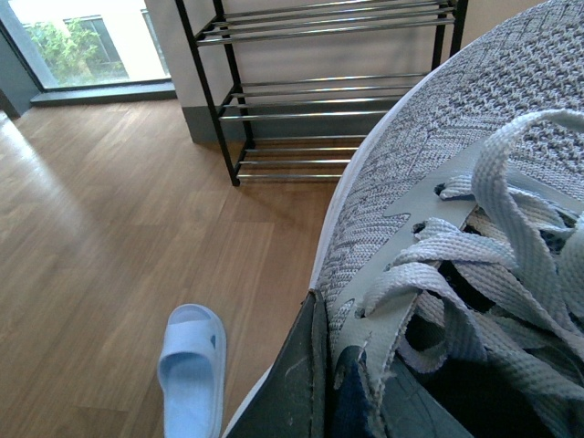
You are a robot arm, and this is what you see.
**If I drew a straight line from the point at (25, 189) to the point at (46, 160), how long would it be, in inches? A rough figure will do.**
6in

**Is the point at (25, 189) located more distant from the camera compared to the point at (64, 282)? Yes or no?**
yes

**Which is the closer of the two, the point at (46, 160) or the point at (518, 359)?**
the point at (518, 359)

